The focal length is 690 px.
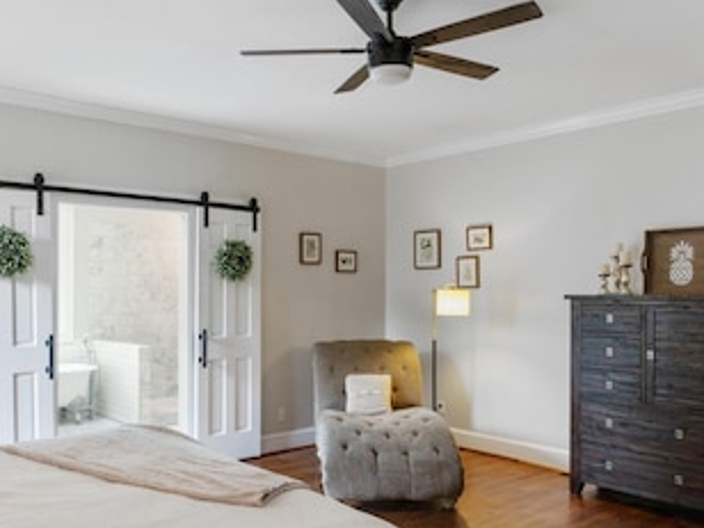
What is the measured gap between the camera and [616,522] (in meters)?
4.08

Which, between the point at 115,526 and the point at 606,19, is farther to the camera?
the point at 606,19

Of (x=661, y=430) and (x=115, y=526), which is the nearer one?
(x=115, y=526)

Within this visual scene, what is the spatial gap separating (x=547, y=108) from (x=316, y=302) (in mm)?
2422

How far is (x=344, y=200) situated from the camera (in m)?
6.27

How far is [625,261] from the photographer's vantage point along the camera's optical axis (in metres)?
4.77

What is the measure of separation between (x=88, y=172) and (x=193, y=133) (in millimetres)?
900

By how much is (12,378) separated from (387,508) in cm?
251

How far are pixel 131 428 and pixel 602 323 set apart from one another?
3.06 m

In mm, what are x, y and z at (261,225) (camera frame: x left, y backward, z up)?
(750, -5625, 308)

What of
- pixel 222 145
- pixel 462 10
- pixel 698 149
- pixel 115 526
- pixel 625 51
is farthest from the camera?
pixel 222 145

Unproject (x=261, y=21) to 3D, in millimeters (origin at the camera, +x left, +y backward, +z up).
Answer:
(435, -3306, 1134)

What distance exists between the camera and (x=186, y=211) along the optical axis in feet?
17.0

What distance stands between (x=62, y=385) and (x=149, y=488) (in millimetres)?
4772

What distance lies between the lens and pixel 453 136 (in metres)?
5.74

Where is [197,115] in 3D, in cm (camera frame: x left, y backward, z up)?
(112, -497, 106)

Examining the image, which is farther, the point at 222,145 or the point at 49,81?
the point at 222,145

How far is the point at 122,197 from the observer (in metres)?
4.84

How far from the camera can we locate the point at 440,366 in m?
6.12

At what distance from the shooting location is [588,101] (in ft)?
15.8

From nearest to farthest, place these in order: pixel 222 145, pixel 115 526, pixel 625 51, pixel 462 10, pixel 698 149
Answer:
pixel 115 526 < pixel 462 10 < pixel 625 51 < pixel 698 149 < pixel 222 145

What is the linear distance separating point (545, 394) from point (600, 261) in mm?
1083

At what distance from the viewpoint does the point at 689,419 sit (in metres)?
4.11
